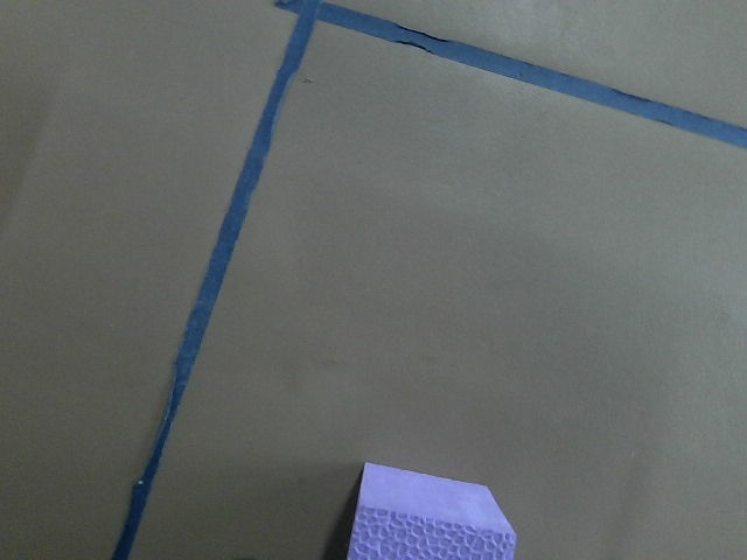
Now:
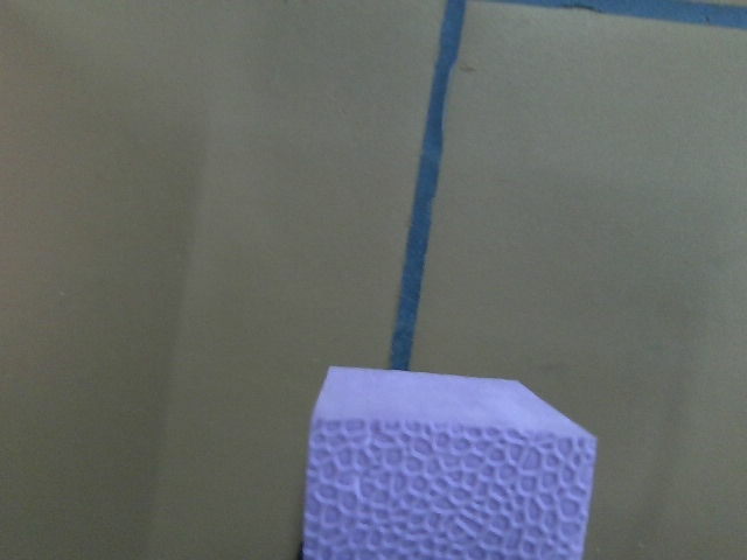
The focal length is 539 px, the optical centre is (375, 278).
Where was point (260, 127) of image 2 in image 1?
[105, 97]
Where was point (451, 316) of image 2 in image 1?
[249, 304]
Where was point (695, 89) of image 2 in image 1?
[502, 136]
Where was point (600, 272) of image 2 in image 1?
[392, 285]
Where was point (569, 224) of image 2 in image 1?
[371, 237]
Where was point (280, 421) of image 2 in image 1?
[66, 380]
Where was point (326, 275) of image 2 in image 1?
[139, 246]
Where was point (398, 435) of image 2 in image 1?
moved
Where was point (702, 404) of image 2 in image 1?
[464, 423]
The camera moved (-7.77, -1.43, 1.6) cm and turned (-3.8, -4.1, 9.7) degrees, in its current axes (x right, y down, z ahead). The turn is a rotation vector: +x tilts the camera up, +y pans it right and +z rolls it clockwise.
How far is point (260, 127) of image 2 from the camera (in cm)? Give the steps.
In image 1: (105, 97)
Lens distortion: small
Corrected for the turn = (105, 97) rotated by (3.8, 4.1, -9.7) degrees = (117, 108)
Shift in x = 117 - 260 = -143 px
Pixels from centre = 117 - 375 = -258 px
Depth = (focal length · move right - pixels from centre · move ahead) / shift = (539 · (-7.77) - (-258) · 1.6) / (-143) = (-4188.03 - (-412.8)) / (-143) = -3775.23 / (-143) = 26.4 cm
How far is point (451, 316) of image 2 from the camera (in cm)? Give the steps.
In image 1: (249, 304)
Lens distortion: small
Corrected for the turn = (249, 304) rotated by (3.8, 4.1, -9.7) degrees = (292, 286)
Shift in x = 292 - 451 = -159 px
Pixels from centre = 292 - 375 = -83 px
Depth = (focal length · move right - pixels from centre · move ahead) / shift = (539 · (-7.77) - (-83) · 1.6) / (-159) = (-4188.03 - (-132.8)) / (-159) = -4055.23 / (-159) = 25.5 cm
